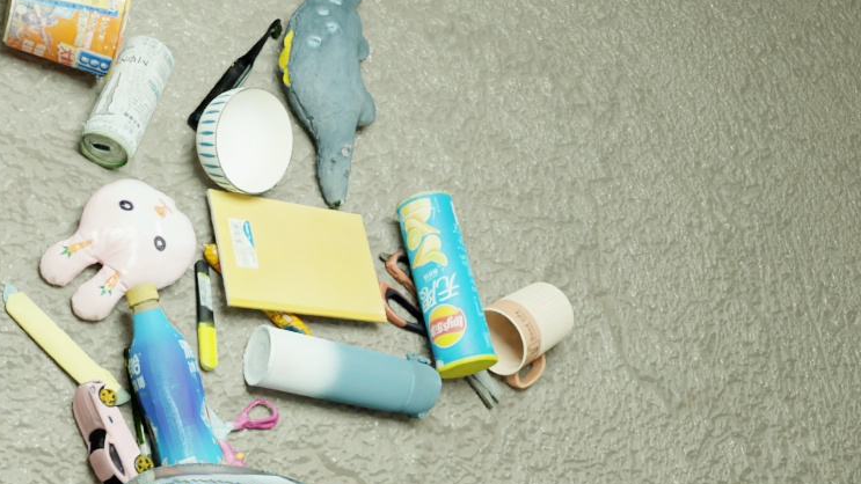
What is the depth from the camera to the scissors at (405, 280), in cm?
125.1
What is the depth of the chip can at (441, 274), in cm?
123.1
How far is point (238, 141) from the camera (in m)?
1.138
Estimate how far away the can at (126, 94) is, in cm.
113.5
